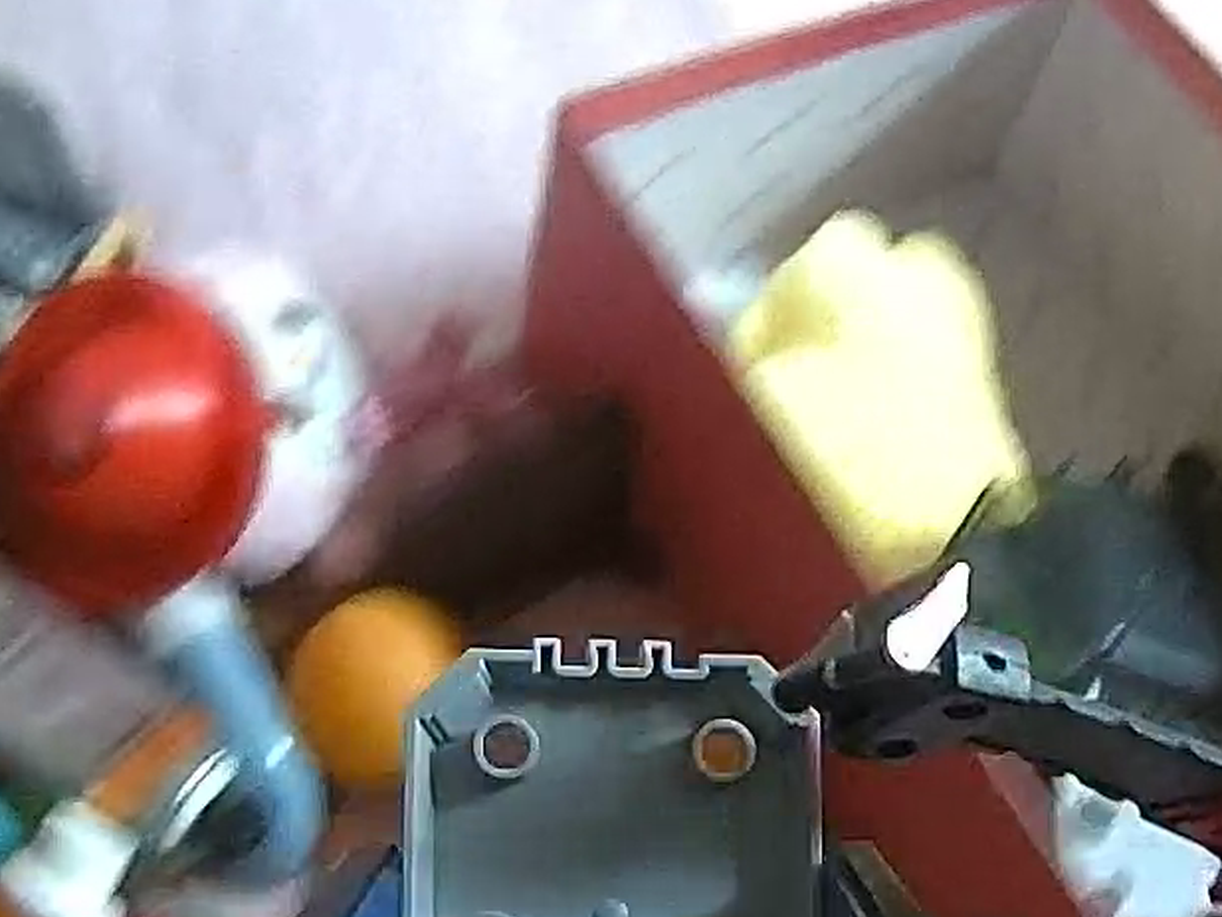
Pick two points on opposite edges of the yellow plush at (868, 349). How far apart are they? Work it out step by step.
Real span ≈ 7.5 cm
Edges: (798, 248), (973, 500)
Span in the image = √((973 - 798)² + (500 - 248)²) = 307 px
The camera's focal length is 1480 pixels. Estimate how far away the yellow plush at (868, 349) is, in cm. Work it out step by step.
Distance from the camera = focal length × real span / span in the image = 1480 × 7.5 / 307 = 36.2 cm
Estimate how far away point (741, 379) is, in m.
0.274
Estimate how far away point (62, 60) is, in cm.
40.5
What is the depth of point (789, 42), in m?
0.320
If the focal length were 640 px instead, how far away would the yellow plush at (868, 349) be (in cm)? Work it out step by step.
Distance from the camera = focal length × real span / span in the image = 640 × 7.5 / 307 = 15.6 cm
